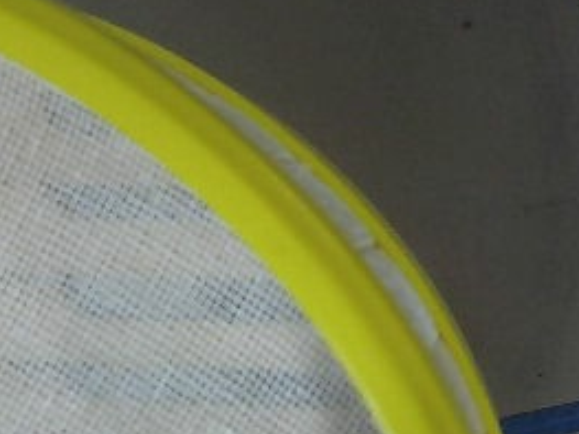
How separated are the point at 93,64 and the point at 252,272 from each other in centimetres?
5.6

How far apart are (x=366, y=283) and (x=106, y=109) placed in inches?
1.50

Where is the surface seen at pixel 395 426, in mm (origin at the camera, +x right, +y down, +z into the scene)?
(13, 26, 124)

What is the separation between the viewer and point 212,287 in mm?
181

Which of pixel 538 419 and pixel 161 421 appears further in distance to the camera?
pixel 538 419

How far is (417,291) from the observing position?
13.9 cm

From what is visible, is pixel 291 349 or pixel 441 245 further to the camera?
pixel 441 245

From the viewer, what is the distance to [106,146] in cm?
17.9

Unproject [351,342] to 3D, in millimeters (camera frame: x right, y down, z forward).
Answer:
(7, 15, 125)

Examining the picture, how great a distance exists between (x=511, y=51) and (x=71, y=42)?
0.203m

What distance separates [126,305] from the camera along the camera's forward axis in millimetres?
188

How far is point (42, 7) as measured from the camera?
0.135m

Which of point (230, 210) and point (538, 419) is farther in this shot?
point (538, 419)

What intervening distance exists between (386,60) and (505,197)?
5.5 cm

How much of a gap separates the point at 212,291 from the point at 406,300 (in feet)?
0.180

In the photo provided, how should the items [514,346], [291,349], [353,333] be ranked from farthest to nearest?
[514,346]
[291,349]
[353,333]

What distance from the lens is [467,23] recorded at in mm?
310

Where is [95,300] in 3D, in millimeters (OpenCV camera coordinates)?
(-35, 15, 190)

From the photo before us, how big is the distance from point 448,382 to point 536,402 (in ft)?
0.637

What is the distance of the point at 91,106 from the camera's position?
0.131 meters

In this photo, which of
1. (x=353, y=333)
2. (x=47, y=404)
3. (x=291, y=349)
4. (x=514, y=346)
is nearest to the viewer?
(x=353, y=333)

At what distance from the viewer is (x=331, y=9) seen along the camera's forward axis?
31.4 cm

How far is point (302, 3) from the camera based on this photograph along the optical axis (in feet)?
1.032
